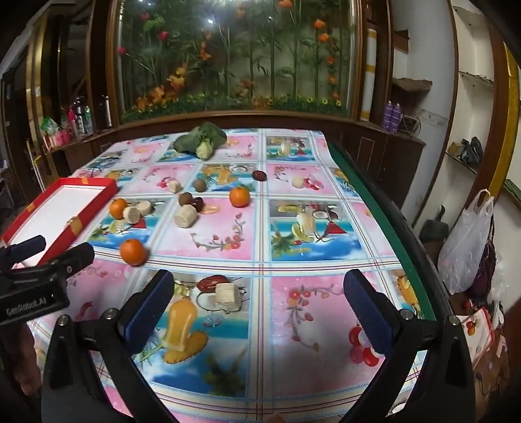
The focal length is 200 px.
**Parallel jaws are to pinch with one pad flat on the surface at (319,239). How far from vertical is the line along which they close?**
0°

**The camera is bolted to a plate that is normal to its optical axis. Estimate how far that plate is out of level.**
54°

